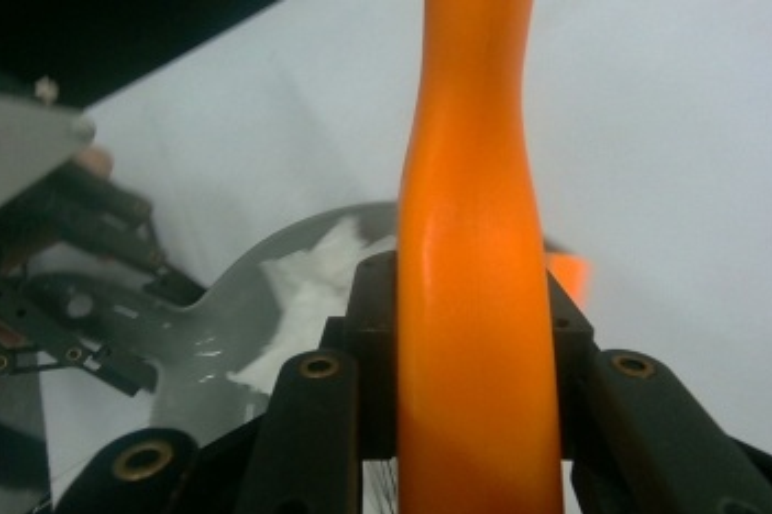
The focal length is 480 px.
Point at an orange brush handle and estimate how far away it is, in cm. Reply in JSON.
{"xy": [478, 385], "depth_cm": 7.1}
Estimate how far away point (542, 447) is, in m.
0.07
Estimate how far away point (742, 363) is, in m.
0.18
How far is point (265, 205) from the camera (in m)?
0.28
